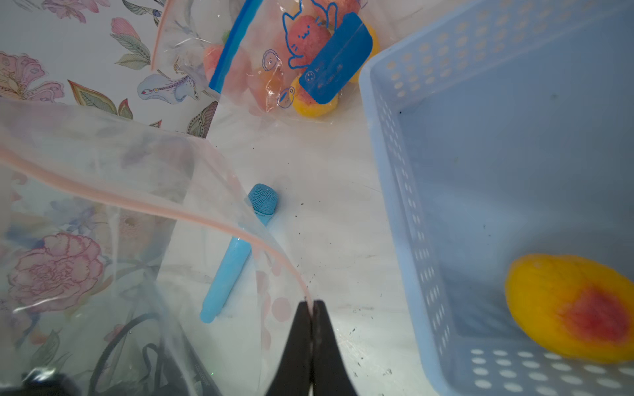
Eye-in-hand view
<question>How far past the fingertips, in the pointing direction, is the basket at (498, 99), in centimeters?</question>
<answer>16.7</answer>
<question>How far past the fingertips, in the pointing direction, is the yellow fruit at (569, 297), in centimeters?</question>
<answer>3.0</answer>
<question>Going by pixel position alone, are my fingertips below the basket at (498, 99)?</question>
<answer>yes</answer>
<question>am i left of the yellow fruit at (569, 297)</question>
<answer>yes</answer>
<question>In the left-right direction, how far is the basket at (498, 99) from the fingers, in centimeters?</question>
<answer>18.1 to the right</answer>
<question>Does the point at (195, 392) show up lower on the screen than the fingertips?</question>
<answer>yes</answer>
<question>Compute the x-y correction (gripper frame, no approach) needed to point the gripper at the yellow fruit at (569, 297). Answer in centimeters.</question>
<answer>15.4 to the right and 2.5 down</answer>
